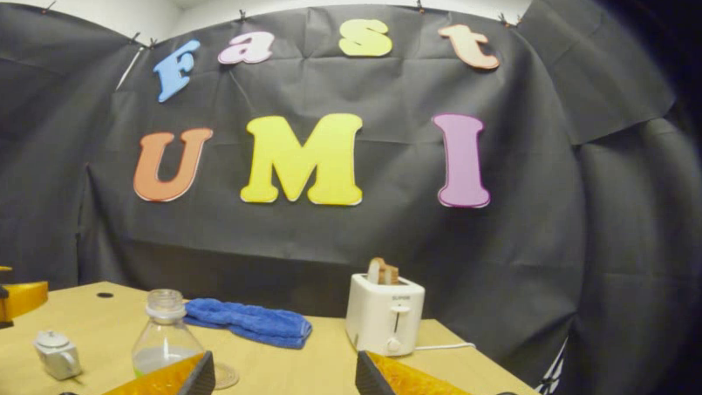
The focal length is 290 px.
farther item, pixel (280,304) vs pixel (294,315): pixel (280,304)
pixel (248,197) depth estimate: 78.8 cm
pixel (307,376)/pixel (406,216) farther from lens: pixel (406,216)
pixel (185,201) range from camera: 79.9 cm
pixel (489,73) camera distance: 82.4 cm
